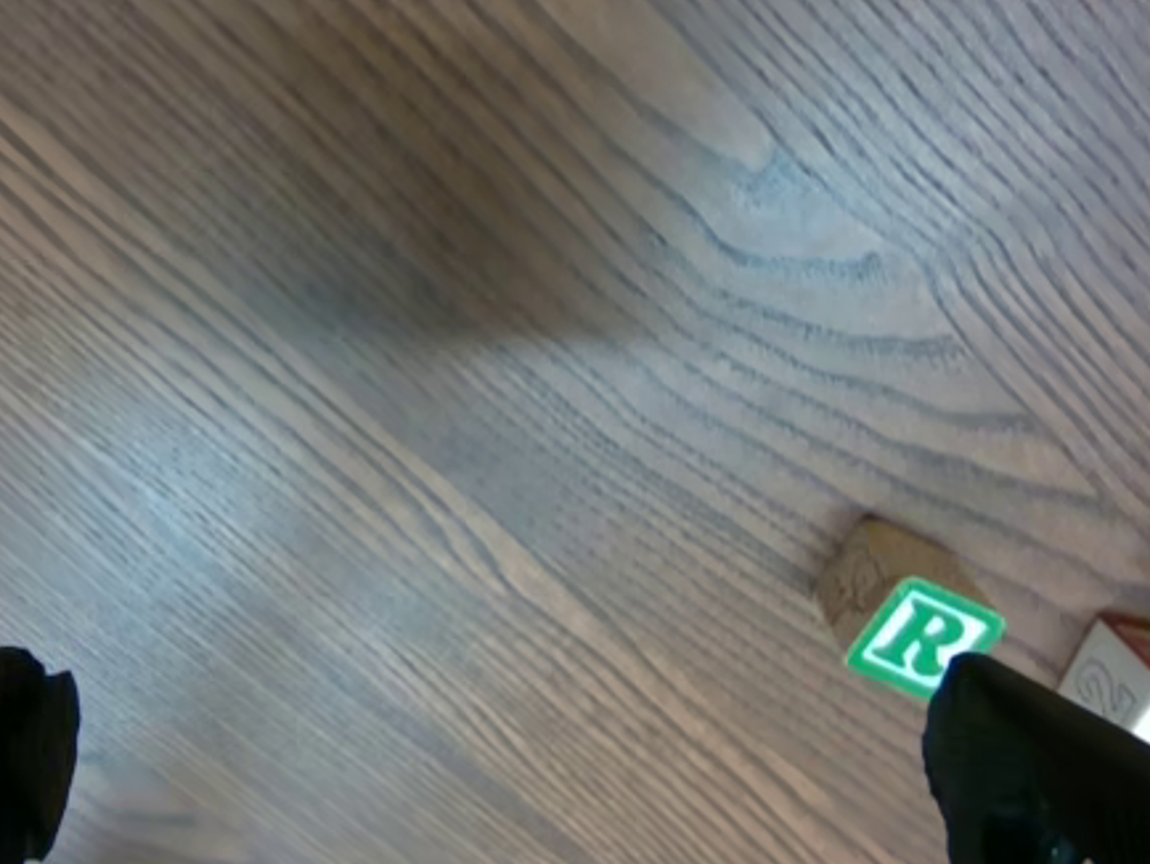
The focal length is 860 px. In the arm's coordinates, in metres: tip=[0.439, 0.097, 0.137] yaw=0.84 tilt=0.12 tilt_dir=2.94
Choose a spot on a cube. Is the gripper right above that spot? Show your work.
Cube: pixel (1146, 677)
Spot straight below the gripper: (499, 342)
Offset right in the picture ~ 0.169 m
Offset up in the picture ~ -0.078 m
Picture right, in the arm's axes = (cos(yaw), sin(yaw)) = (cos(0.84), sin(0.84)) = (0.667, 0.745)
Picture up, in the arm's axes = (-sin(yaw), cos(yaw)) = (-0.745, 0.667)
Move = offset right * picture right + offset up * picture up = 0.169 * (0.667, 0.745) + (-0.078) * (-0.745, 0.667) = (0.171, 0.074) m
Target = tip + move = (0.439, 0.097) + (0.171, 0.074) = (0.610, 0.171) m
Distance to move = sqrt(0.171**2 + 0.074**2) = 0.186 m
Lined up (within 0.02 m)? 0.186 >= 0.02, so no
